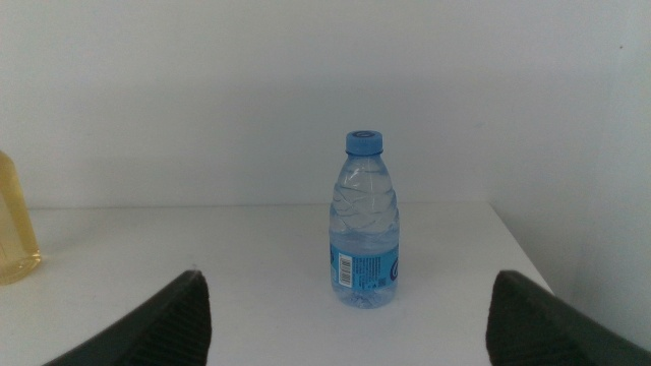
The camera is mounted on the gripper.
I want to know how far the point at (420, 296) is from the point at (202, 17). (Unit: inches) Roughly is fine. Digits only.
16
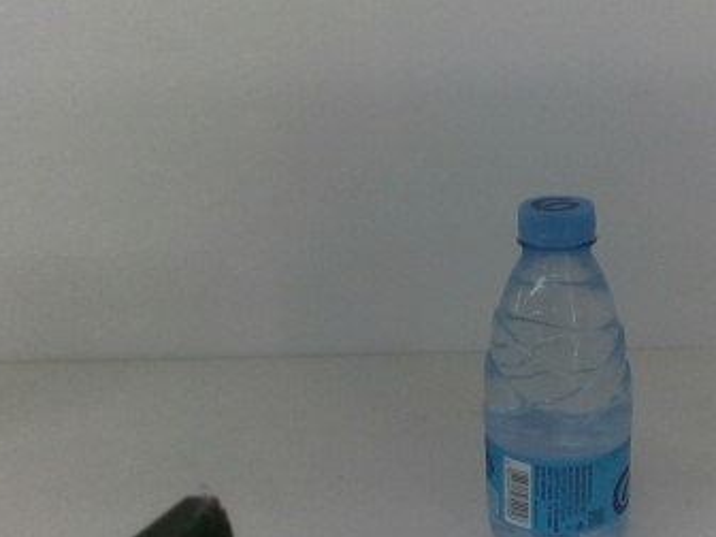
I want to know how far the point at (531, 523) is from the point at (591, 527). (Unit: inches) Roughly is fine. Digits only.
1
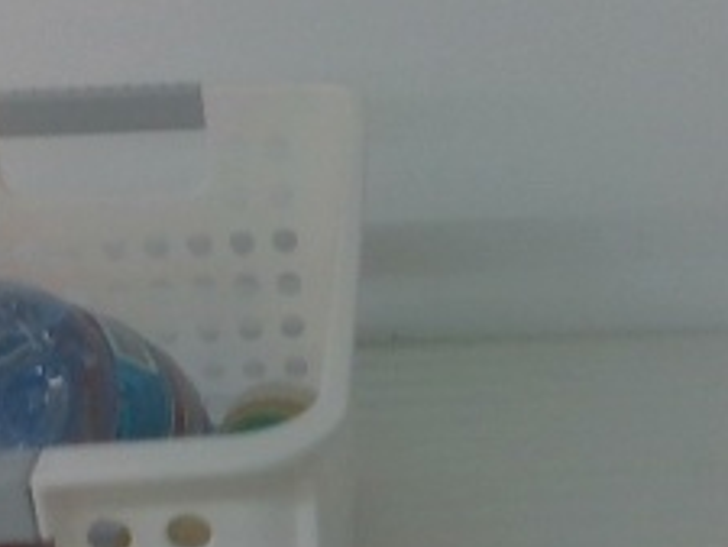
I want to know how far the point at (4, 506) is from the point at (548, 406). (Unit: inches) Roughly is fine. Digits only.
14
